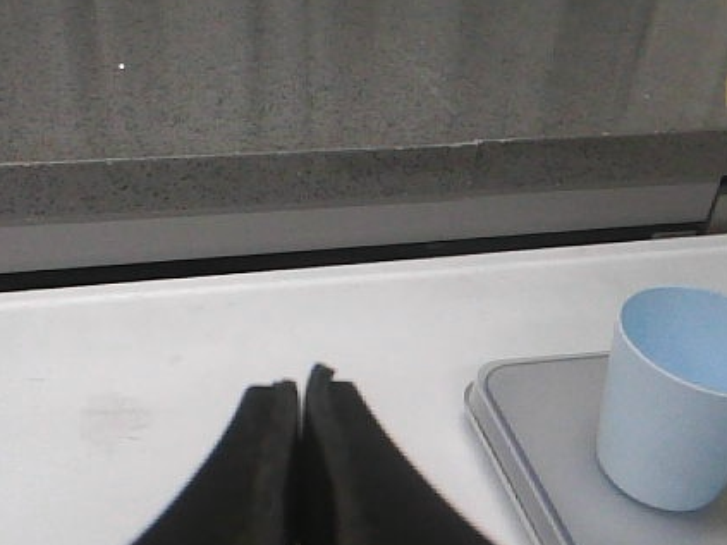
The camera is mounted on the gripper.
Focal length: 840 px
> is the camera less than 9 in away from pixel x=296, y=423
Yes.
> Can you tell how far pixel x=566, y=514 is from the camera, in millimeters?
401 mm.
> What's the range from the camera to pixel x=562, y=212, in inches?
25.8 in.
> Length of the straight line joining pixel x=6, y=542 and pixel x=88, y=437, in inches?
2.9 in.
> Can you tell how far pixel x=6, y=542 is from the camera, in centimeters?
39.3 cm.
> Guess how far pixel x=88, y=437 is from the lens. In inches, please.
17.8 in.
